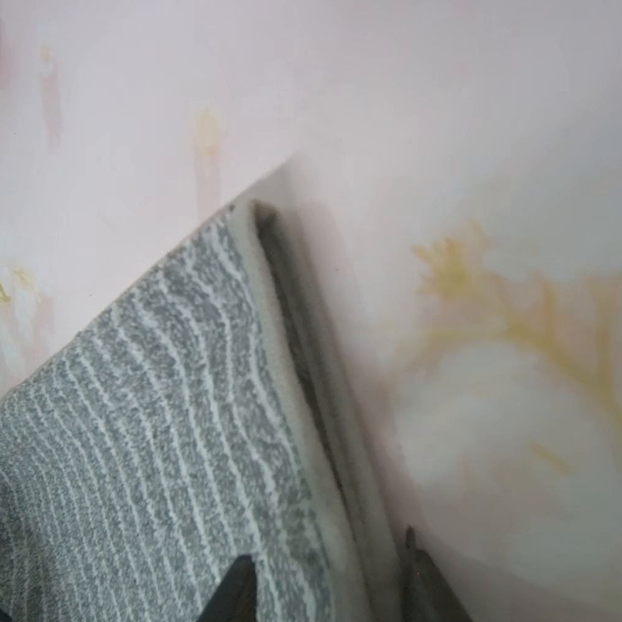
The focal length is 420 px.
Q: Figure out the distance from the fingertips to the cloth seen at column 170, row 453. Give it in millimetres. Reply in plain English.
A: Around 65 mm to the cloth seen at column 170, row 453.
